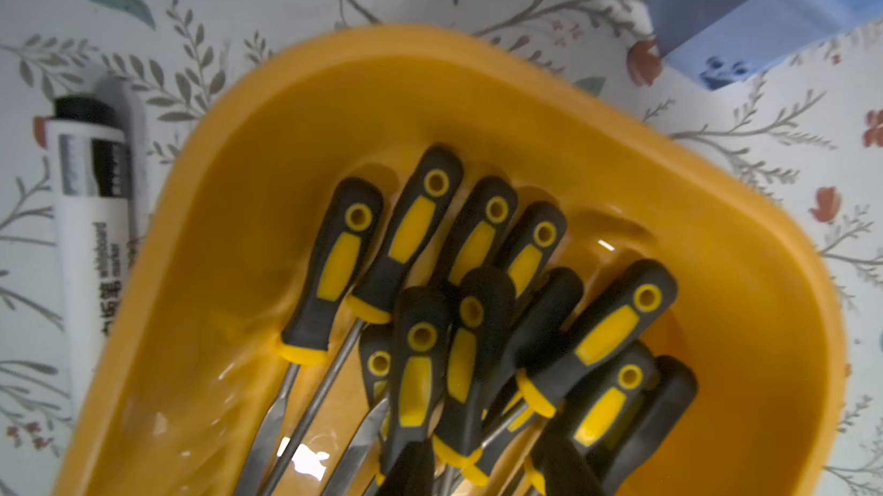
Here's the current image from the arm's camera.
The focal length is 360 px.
[INFO] Euclidean distance to the black cap from fingertips: 6.0 in
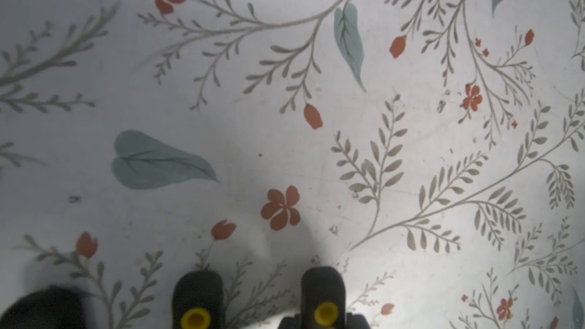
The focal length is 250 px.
[INFO] Euclidean distance to the black-and-yellow file handle at (x=197, y=300) from fingertips: 1.8 in
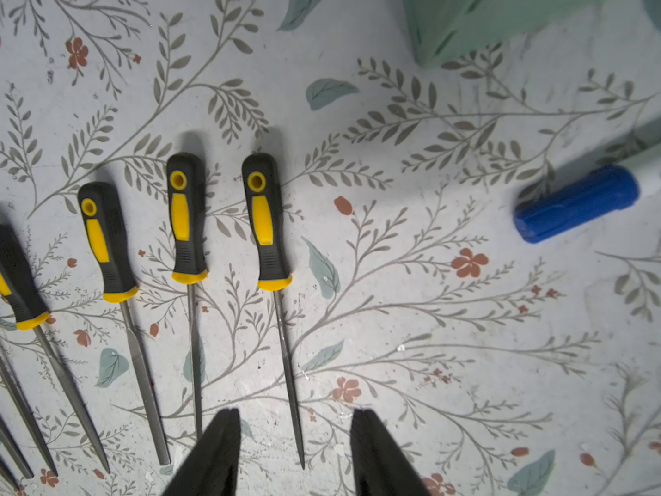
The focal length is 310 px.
[INFO] Euclidean distance to the blue-capped marker from fingertips: 5.8 in
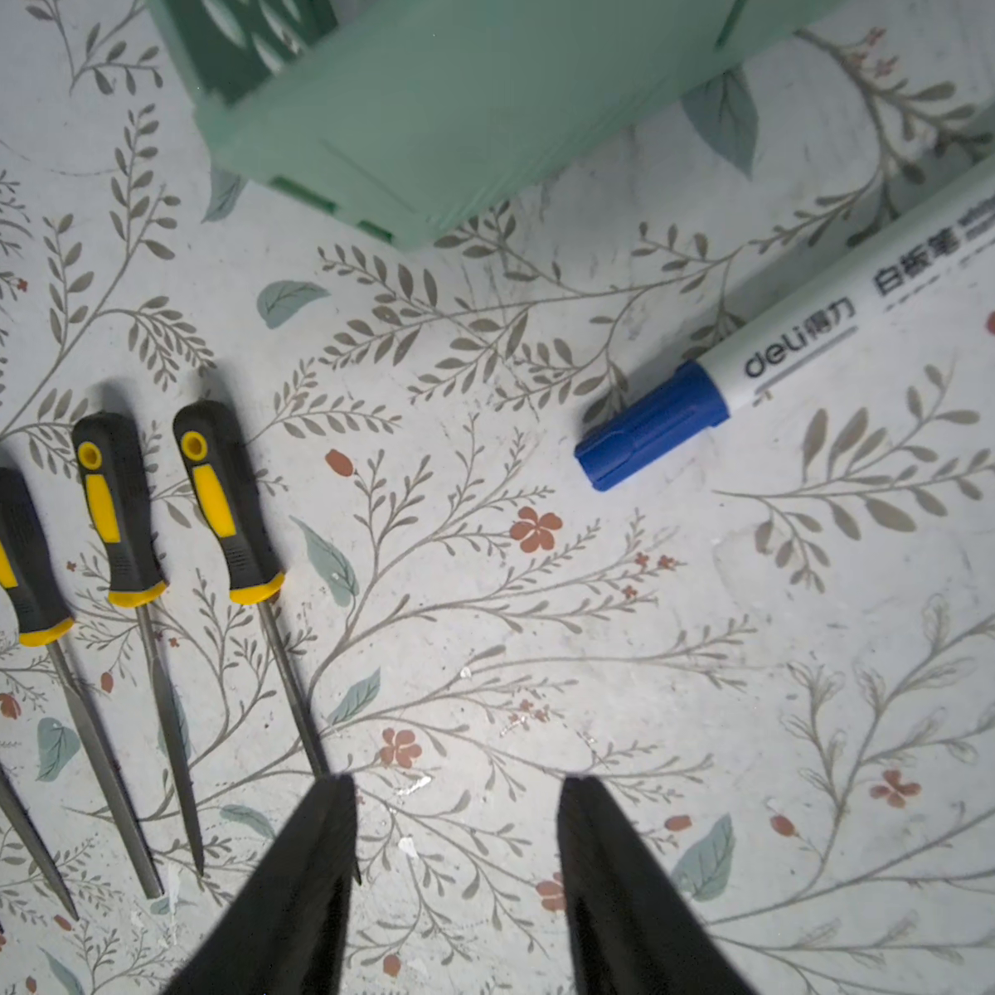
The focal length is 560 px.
[INFO] Euclidean distance to the blue-capped marker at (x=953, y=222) from fingertips: 6.0 in
